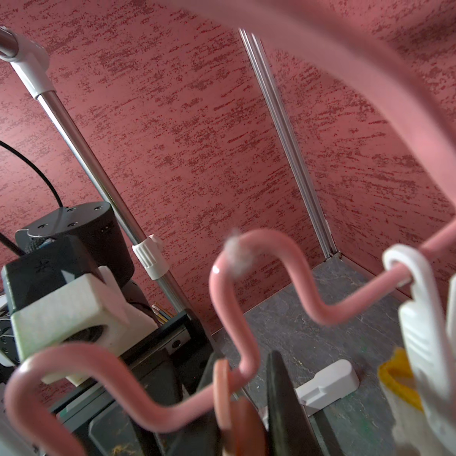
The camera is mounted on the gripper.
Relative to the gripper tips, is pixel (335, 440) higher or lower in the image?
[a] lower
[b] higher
[a] lower

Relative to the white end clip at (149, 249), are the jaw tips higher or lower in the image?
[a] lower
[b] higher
[a] lower

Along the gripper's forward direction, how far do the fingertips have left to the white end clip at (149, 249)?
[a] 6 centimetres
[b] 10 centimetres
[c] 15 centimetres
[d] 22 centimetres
[d] 22 centimetres

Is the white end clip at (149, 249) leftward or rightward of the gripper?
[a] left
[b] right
[a] left

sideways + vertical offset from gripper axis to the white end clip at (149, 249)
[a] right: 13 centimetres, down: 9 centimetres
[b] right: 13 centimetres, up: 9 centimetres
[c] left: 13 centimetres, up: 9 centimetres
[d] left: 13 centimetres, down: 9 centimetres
[d] left: 13 centimetres, down: 9 centimetres

